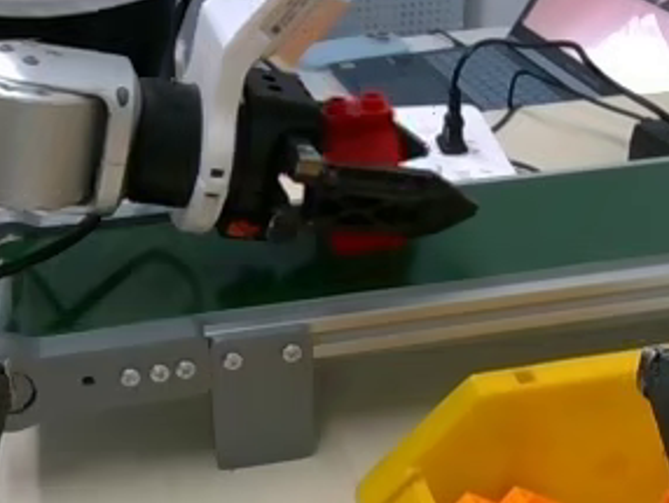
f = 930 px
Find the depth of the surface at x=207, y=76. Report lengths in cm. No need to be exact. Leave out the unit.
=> 33
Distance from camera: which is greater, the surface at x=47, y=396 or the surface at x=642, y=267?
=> surface at x=642, y=267
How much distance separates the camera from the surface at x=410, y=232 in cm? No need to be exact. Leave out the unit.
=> 37
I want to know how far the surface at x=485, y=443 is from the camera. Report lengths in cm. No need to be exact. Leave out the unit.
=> 32
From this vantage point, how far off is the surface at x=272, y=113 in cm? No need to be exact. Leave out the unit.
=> 34
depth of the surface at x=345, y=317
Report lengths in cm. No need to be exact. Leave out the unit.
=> 36
